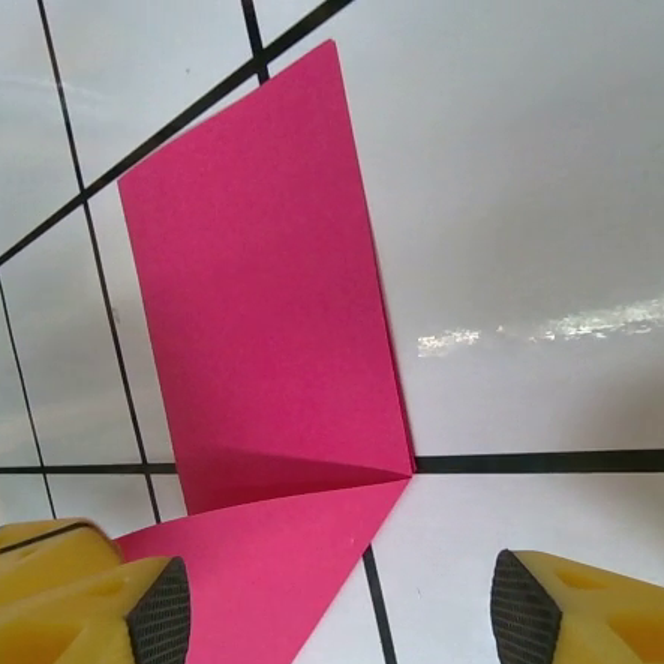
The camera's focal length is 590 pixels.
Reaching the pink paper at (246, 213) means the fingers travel 2.3 cm left, 3.9 cm up and 8.7 cm forward.
